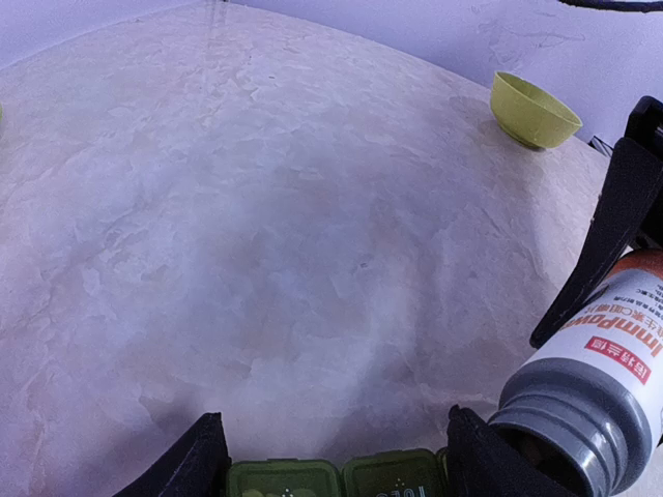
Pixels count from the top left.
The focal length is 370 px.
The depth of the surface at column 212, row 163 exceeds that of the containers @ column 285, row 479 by 11.5 cm.
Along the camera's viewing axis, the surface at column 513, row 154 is 31.4 cm out.
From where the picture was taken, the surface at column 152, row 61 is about 27.5 cm away.
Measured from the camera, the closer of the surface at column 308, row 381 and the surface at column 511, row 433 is the surface at column 511, row 433.
